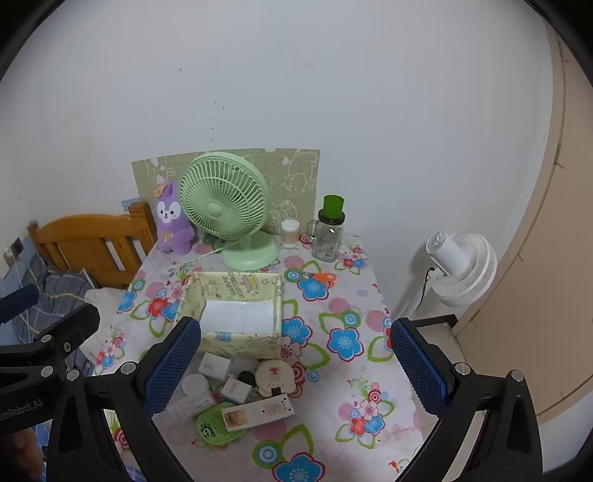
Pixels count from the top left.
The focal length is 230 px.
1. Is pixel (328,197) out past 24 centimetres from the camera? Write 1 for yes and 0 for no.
1
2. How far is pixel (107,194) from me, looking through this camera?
Roughly 60.1 centimetres.
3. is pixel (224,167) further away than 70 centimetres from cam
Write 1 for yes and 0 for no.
0
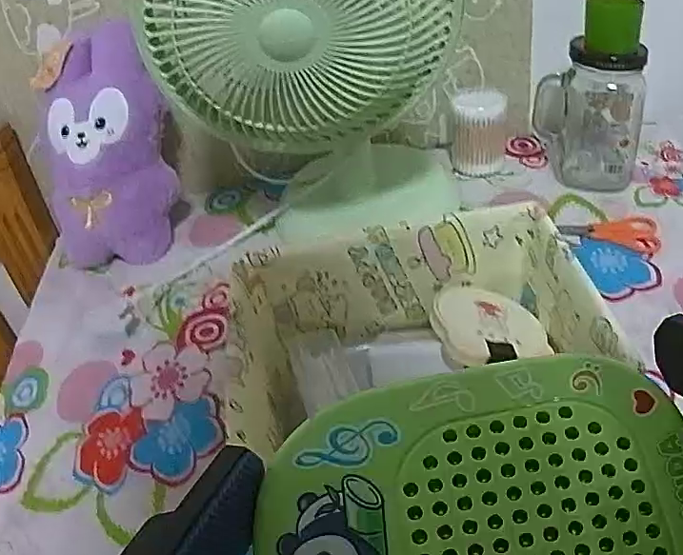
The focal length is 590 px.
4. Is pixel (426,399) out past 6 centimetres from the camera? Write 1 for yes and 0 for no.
1
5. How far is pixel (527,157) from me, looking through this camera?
Roughly 58.0 centimetres.
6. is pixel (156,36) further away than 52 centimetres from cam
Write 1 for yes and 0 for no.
0
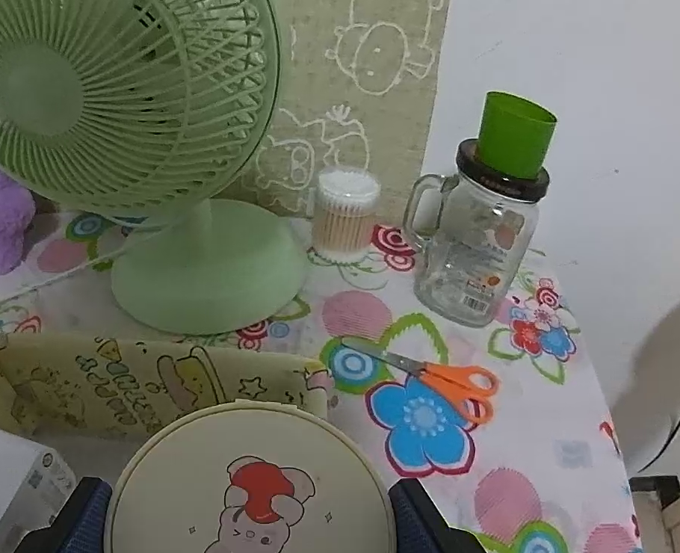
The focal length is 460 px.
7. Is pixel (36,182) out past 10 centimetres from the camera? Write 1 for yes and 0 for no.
1
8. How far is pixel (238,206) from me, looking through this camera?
Roughly 43.7 centimetres.
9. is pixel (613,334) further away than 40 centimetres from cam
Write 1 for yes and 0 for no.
1
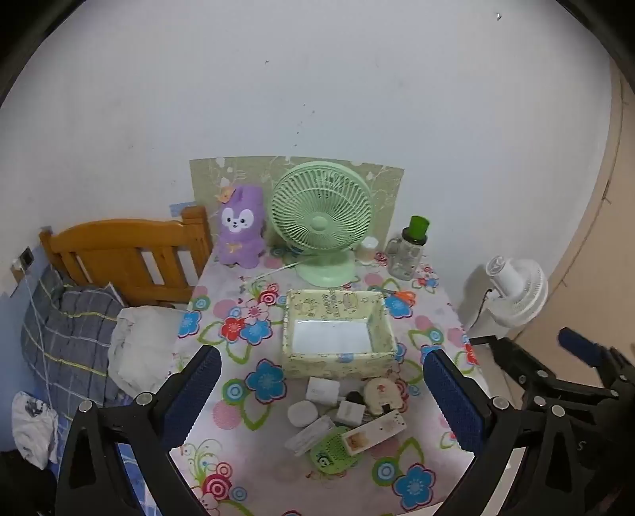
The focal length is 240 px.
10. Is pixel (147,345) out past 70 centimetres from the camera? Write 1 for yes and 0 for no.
0
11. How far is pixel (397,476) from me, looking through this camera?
Roughly 30.4 centimetres.
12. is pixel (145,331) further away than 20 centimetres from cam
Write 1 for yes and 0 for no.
1
